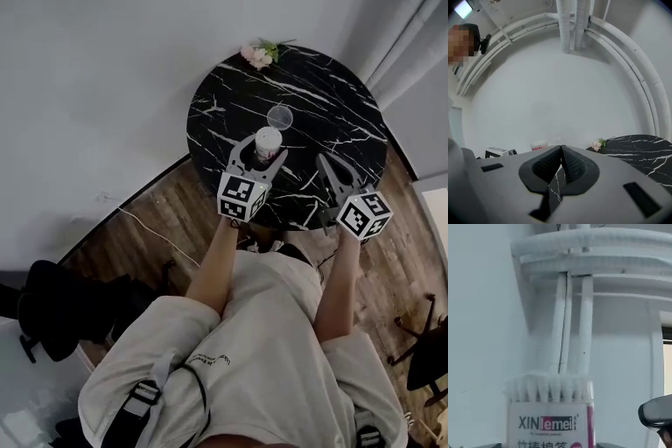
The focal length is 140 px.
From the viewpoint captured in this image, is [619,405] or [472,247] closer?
[472,247]

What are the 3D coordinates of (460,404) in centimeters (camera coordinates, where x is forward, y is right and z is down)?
(52.5, -46.1, 29.2)

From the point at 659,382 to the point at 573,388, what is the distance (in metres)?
1.319

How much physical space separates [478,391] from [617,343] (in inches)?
43.53

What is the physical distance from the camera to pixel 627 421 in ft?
3.184

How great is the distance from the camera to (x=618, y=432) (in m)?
0.943

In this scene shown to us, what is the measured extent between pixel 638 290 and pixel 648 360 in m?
0.688

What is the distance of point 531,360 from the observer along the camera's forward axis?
1.270 meters

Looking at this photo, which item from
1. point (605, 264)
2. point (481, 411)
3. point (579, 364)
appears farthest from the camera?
point (605, 264)

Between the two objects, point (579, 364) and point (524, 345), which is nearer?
point (579, 364)

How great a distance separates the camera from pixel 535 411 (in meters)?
0.072

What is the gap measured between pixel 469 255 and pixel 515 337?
0.636m

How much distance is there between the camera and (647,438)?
0.895m

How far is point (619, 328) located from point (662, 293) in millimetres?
631

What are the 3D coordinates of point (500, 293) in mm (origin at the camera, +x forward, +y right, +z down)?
(919, -378, -287)

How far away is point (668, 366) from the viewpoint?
1.368 metres

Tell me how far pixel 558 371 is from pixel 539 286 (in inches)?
37.74

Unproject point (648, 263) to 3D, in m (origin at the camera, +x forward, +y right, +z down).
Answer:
(1.067, 0.688, -0.603)

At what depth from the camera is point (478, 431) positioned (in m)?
0.599

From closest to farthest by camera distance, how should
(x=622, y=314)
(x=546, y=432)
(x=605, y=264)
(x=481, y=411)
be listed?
(x=546, y=432) → (x=481, y=411) → (x=605, y=264) → (x=622, y=314)

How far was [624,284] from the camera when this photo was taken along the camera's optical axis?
4.686 ft

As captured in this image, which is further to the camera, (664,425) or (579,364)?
(579,364)

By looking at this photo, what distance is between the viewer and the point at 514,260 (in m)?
1.099
